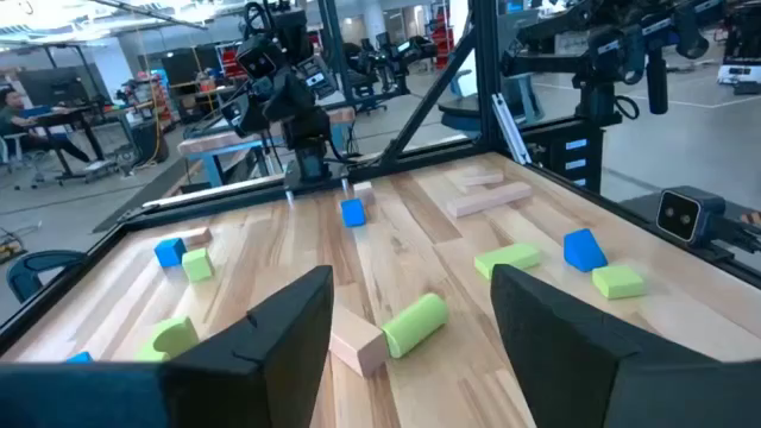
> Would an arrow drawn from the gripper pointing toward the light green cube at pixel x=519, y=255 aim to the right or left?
right
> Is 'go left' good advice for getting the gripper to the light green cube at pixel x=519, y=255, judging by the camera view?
no
